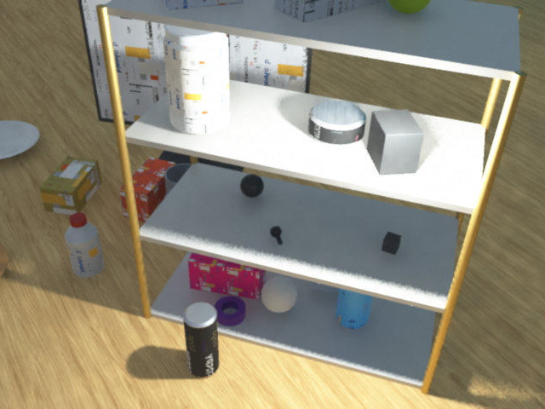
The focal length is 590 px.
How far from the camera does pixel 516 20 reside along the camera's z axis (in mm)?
767

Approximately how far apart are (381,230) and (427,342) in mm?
228

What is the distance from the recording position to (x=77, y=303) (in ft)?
3.674

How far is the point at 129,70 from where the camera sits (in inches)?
54.69

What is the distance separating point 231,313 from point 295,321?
120mm

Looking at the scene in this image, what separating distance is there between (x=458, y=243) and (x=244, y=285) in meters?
0.503

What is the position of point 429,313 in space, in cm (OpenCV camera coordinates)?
(29.9, 20.7, 110.5)

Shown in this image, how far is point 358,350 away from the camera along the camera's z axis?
103.1 cm

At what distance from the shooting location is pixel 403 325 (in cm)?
107.9

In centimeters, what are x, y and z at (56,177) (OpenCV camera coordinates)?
(-48.3, -6.0, 133.2)

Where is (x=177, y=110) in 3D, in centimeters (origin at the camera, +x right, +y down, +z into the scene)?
(-13.7, -13.6, 85.1)

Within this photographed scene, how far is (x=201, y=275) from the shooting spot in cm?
111.4

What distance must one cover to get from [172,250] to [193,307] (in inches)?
12.70

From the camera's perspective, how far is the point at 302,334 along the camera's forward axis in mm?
1058

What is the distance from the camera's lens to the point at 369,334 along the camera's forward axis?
1061 millimetres

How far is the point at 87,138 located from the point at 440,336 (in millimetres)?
1100

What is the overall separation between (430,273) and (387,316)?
20.7 cm

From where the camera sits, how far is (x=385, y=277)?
91.1cm
